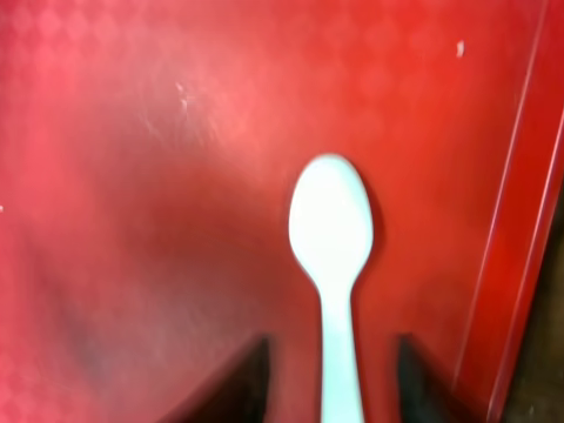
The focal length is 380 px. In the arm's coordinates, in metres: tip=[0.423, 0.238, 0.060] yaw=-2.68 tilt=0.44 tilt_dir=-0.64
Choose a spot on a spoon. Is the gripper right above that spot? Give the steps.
Spoon: pixel (330, 227)
Where the gripper would land: (367, 288)
Gap right in the image ~ -0.013 m
Gap up in the image ~ 0.025 m
Image right, in the arm's axes = (cos(yaw), sin(yaw)) = (cos(-2.68), sin(-2.68)) = (-0.895, -0.445)
Image up, in the arm's axes = (-sin(yaw), cos(yaw)) = (0.445, -0.895)
Move = gap right * image right + gap up * image up = -0.013 * (-0.895, -0.445) + 0.025 * (0.445, -0.895) = (0.023, -0.017) m
New position = tip + move = (0.423, 0.238) + (0.023, -0.017) = (0.446, 0.221) m
Distance to move = sqrt(0.023**2 + (-0.017)**2) = 0.029 m
Lined up (within 0.02 m)? 0.029 >= 0.02, so no
